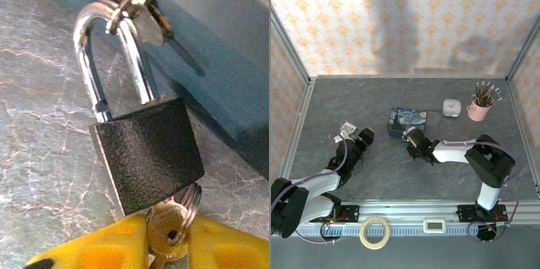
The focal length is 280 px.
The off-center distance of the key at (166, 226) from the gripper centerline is 1 millimetre left.
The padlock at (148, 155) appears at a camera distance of 76 millimetres.
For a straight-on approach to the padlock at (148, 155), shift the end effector 6 millimetres left and 31 millimetres up.
